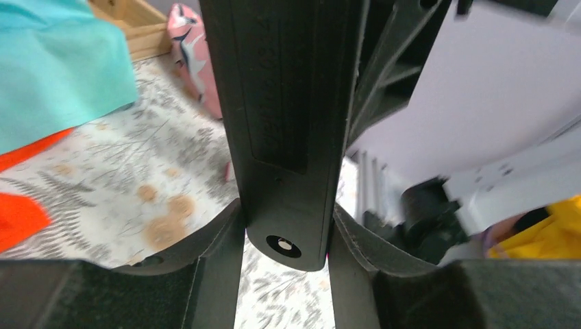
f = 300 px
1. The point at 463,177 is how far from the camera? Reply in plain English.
366 millimetres.
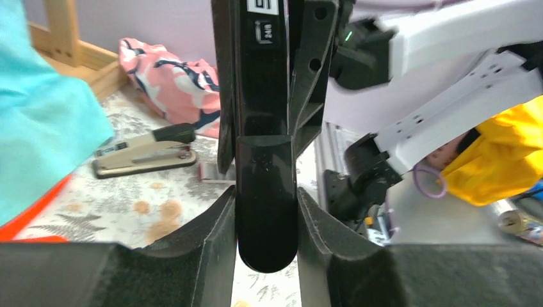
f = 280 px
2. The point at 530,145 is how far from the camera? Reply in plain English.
543 millimetres.
